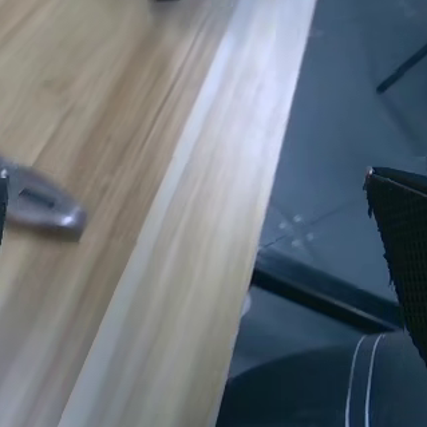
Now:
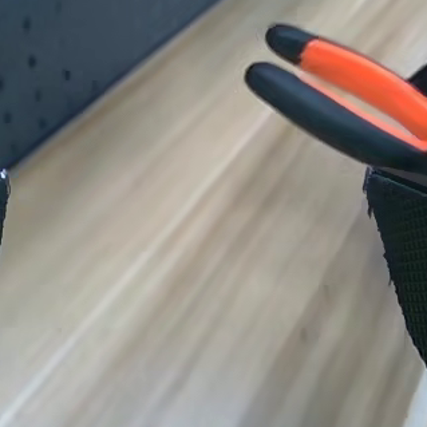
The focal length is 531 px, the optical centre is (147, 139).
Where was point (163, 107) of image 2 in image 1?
out of view
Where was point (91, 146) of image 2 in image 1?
out of view
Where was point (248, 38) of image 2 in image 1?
out of view
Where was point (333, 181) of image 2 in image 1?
[14, 115]
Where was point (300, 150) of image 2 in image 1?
out of view
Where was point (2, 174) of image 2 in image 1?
on the gripper
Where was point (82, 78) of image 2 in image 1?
out of view
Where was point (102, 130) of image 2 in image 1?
out of view
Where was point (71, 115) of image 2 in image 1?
out of view
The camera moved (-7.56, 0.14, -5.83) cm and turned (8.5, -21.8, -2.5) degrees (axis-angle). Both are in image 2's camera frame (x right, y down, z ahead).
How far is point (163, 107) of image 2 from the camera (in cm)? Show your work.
In image 1: out of view, so can't triangulate
Estimated depth ≈ 34.9 cm
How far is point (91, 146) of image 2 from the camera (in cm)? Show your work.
In image 1: out of view, so can't triangulate
Estimated depth ≈ 32.4 cm
